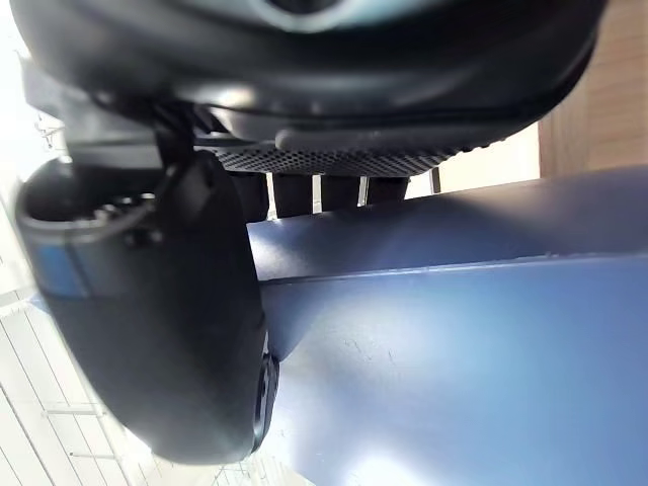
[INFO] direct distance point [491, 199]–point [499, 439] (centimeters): 6.5
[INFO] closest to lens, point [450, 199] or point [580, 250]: point [580, 250]
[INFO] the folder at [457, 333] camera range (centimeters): 6.8
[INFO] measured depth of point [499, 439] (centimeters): 8.2
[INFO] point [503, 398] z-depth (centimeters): 7.4
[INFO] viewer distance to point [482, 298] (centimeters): 6.2
